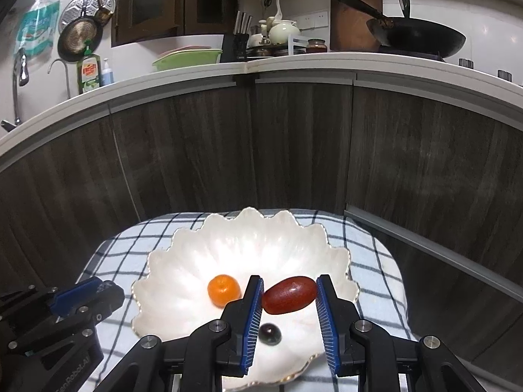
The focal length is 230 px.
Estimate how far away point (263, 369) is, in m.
0.219
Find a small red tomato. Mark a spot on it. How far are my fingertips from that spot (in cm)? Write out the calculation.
Where the fingertips would meet: pixel (291, 282), depth: about 12.9 cm
Small red tomato: pixel (293, 293), depth: about 10.8 cm
Forward = object depth - fingertip depth = 10.8 - 12.9 = -2.1 cm
Right of the fingertips: about 0.1 cm
Down from the fingertips: about -0.1 cm
Straight-line distance = sqrt(forward^2 + right^2 + down^2) = sqrt((-2.1)^2 + 0.1^2 + (-0.1)^2) = 2.1 cm
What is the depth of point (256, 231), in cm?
38.2
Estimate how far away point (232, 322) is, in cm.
7.9
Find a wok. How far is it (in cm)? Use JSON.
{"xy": [402, 33], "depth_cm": 43.2}
